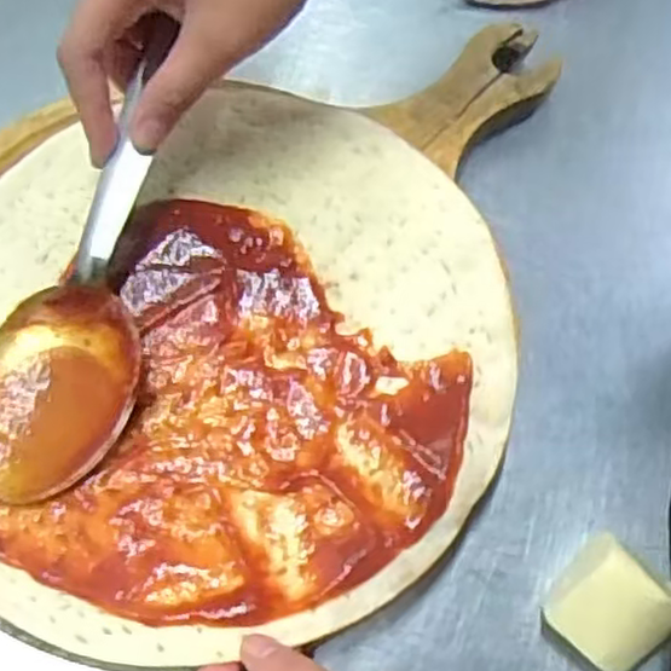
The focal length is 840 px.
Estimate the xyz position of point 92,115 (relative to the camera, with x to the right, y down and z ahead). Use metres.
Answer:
(-0.099, -0.089, 0.336)

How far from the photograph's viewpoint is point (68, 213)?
37.7 centimetres

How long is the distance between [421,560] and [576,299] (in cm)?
15.4

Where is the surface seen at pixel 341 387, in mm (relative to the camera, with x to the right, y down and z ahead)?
(2, 22, 355)

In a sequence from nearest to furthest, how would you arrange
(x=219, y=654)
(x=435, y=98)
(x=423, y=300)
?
(x=219, y=654), (x=423, y=300), (x=435, y=98)

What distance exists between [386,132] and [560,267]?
105 mm

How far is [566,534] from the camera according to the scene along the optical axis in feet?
1.204

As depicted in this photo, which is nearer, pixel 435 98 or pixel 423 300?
pixel 423 300

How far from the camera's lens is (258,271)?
368 mm

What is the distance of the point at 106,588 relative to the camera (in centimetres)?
30.8

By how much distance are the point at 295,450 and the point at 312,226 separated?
0.103 meters

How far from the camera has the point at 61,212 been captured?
1.238ft

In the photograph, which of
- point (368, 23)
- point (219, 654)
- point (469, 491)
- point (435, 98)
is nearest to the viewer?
point (219, 654)

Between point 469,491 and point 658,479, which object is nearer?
point 469,491

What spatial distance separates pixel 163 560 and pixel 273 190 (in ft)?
0.564

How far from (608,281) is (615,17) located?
0.534ft

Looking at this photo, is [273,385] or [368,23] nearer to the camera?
[273,385]

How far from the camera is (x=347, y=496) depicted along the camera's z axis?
0.334 meters

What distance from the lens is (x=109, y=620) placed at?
30.3cm

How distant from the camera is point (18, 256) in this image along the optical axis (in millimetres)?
366

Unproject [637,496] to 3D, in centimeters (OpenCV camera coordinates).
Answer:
(12.7, 6.9, 37.6)

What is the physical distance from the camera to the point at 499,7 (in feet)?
1.548

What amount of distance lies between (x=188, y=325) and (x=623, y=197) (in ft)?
0.749
